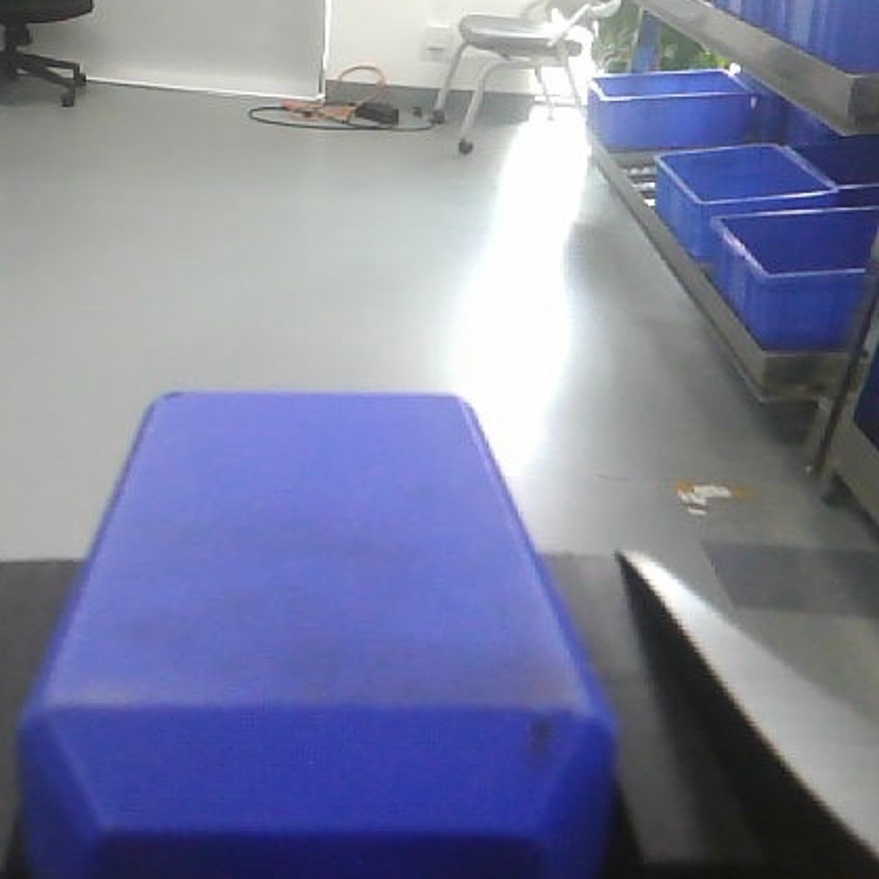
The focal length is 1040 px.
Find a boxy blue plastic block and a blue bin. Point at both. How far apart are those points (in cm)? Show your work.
Boxy blue plastic block: pixel (315, 672), depth ~ 7.4 cm
Blue bin: pixel (758, 177), depth ~ 254.3 cm
Gap in the image plane ~ 116.8 cm
Depth gap = 254.3 - 7.4 = 246.9 cm
Straight-line distance = sqrt(gap in the image plane**2 + depth gap**2) = sqrt(116.8**2 + 246.9**2) = 273.1 cm
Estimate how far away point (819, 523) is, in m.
1.899
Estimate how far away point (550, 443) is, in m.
2.139
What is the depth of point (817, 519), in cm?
191.5
